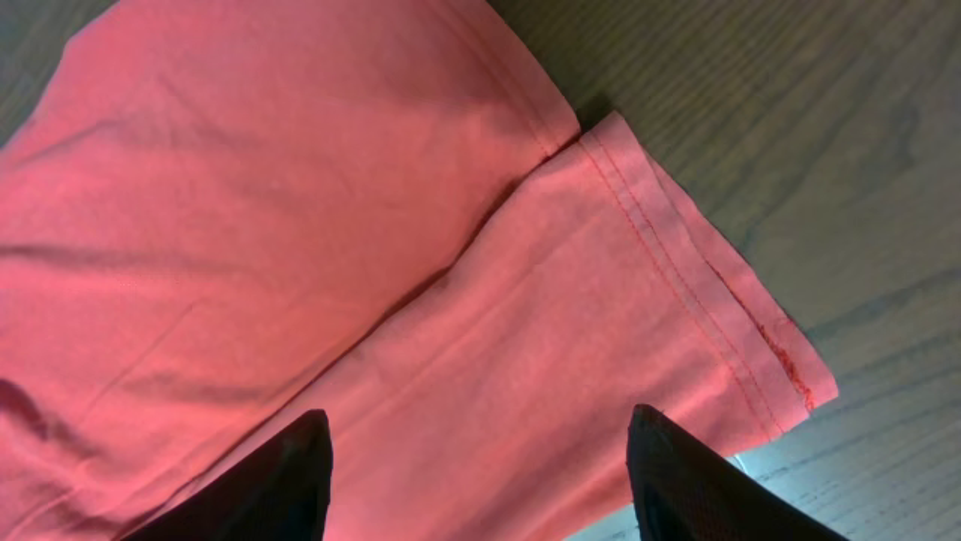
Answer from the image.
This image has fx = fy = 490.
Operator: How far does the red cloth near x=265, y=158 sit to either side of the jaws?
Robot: 10.5 centimetres left
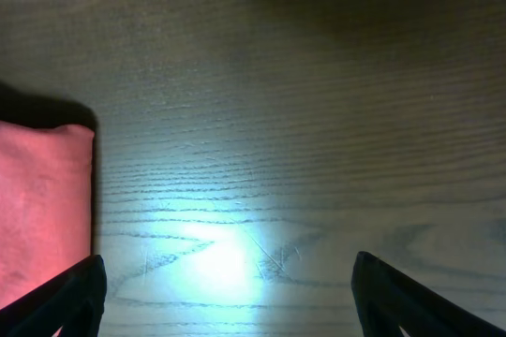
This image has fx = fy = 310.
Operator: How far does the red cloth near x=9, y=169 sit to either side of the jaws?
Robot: 15.3 centimetres left
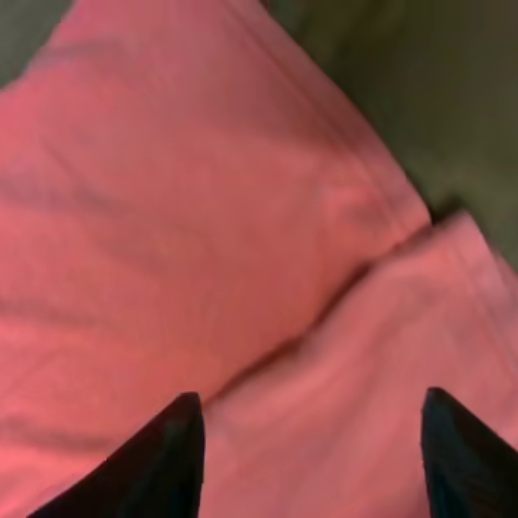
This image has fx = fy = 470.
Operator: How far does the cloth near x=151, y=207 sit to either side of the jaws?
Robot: 8.4 centimetres left
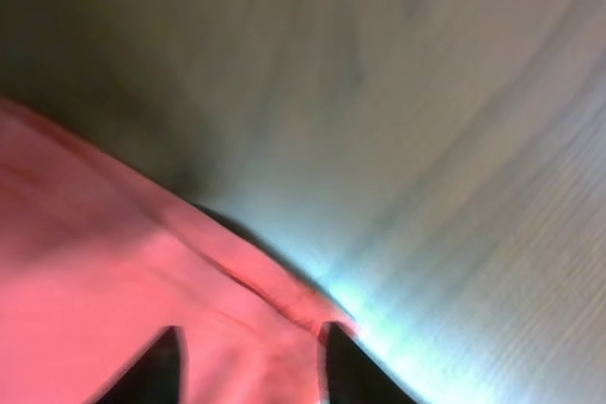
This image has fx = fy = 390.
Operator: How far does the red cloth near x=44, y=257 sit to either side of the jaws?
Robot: 6.8 centimetres left
